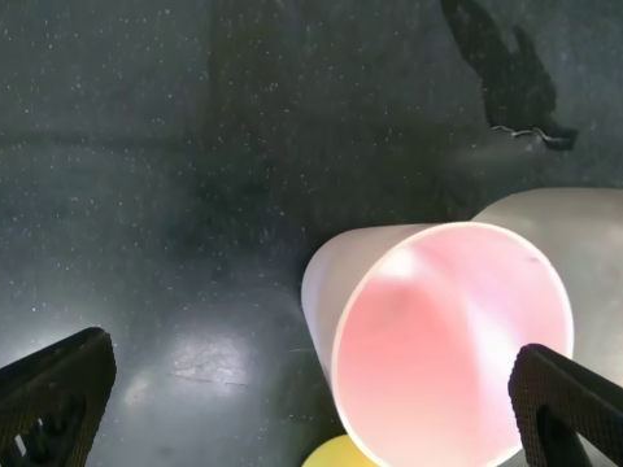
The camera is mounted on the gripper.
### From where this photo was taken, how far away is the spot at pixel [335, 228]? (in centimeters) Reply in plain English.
Roughly 20.0 centimeters.

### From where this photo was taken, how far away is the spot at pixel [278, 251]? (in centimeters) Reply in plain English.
About 19.3 centimeters from the camera.

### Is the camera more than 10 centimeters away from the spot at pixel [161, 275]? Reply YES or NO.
YES

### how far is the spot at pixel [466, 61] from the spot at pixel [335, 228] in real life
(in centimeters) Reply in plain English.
It comes to 10.7 centimeters.

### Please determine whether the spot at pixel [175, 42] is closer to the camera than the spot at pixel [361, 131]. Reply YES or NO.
YES

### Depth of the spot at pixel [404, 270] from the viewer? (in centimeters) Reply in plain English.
Depth: 19.5 centimeters.

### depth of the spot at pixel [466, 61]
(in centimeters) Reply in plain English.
Estimated at 21.3 centimeters.

